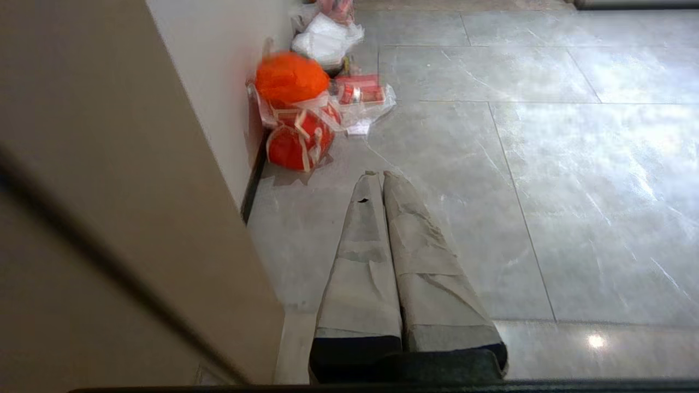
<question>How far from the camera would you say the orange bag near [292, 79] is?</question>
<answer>0.885 m.</answer>
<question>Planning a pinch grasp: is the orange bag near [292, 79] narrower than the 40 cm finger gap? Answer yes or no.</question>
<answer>Yes.</answer>
